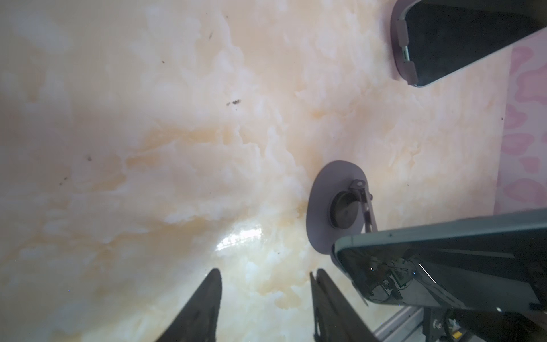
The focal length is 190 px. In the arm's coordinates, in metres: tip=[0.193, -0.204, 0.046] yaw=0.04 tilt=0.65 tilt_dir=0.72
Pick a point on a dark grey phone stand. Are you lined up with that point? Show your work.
Dark grey phone stand: pixel (340, 211)
Spot straight below the gripper: (233, 247)
Error right in the picture ≈ 0.099 m
Error up in the picture ≈ 0.010 m
Picture right, in the arm's axes = (cos(yaw), sin(yaw)) = (cos(0.04), sin(0.04)) = (0.999, 0.040)
Picture up, in the arm's axes = (-sin(yaw), cos(yaw)) = (-0.040, 0.999)
Move = error right * picture right + error up * picture up = 0.099 * (0.999, 0.040) + 0.010 * (-0.040, 0.999) = (0.099, 0.014) m
Goal = tip + move = (0.193, -0.204) + (0.099, 0.014) = (0.292, -0.190) m
Length of the move = sqrt(0.099^2 + 0.014^2) = 0.100 m
Lined up (within 0.02 m)? 0.100 >= 0.02, so no
